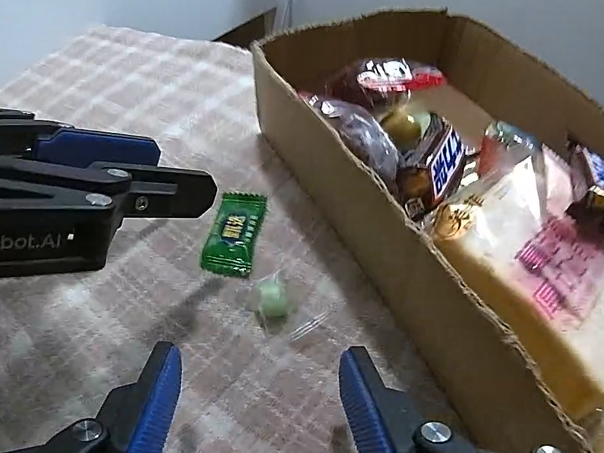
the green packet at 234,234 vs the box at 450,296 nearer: the box
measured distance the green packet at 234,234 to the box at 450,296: 11 cm
